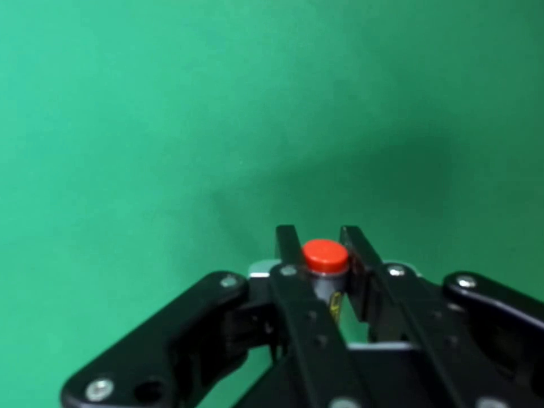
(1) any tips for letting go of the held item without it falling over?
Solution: Lower it to the surface, then open slowly
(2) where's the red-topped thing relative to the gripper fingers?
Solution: Between the two fingers
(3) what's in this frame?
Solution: A black gripper with screws in its arms is holding a small red-topped cylindrical object over a plain green surface.
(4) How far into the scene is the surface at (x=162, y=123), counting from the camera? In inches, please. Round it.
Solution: about 8 inches
